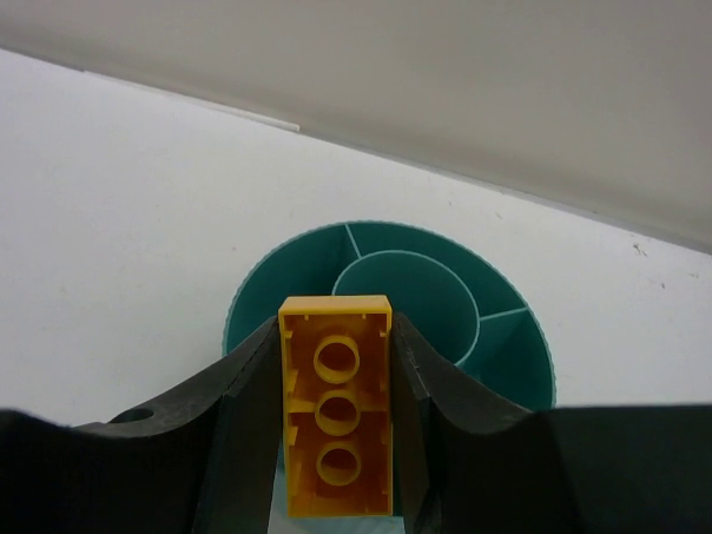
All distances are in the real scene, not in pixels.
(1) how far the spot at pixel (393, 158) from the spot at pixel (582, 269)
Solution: Close to 21.5 centimetres.
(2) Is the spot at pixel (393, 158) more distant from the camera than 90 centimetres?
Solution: No
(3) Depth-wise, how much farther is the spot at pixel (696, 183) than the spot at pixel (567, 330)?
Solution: About 8.5 centimetres.
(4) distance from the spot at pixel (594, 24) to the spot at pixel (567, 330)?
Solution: I'd say 24.2 centimetres.
